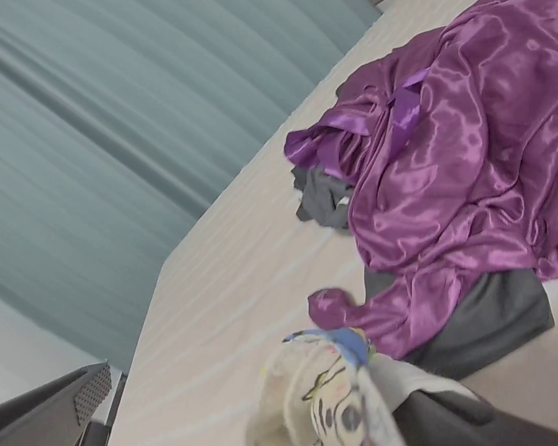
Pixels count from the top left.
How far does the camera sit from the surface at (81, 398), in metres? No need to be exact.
Somewhere near 0.06 metres.
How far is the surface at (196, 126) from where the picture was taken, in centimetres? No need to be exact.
Estimated at 118 centimetres.
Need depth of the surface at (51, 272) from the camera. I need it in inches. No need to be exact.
Somewhere near 52 inches.
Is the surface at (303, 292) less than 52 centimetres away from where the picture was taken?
yes
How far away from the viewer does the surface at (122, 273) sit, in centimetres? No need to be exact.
Around 142 centimetres.
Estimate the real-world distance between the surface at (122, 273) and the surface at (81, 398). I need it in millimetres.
Straight line: 1647 millimetres.
